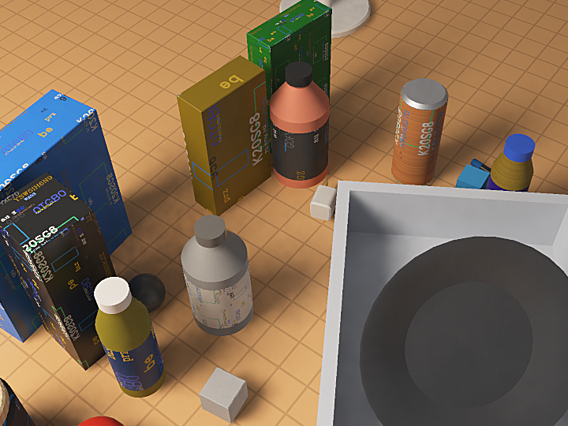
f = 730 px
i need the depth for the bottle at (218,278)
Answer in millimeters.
approximately 700 millimeters
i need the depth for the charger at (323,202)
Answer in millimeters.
approximately 857 millimeters
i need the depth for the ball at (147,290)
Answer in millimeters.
approximately 768 millimeters
